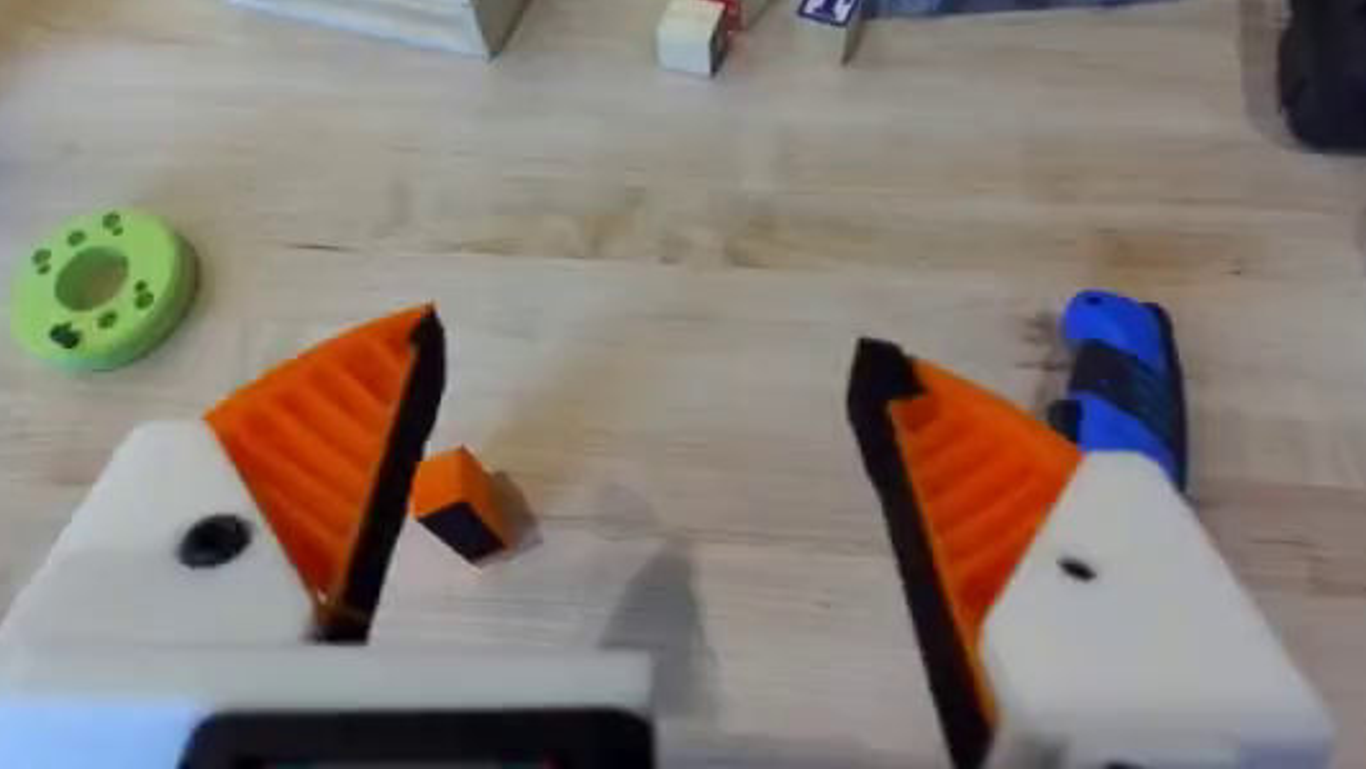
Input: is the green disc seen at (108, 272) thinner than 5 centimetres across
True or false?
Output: false
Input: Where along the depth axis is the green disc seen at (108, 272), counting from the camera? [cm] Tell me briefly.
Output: Looking through the camera, the green disc seen at (108, 272) is about 49.5 centimetres away.
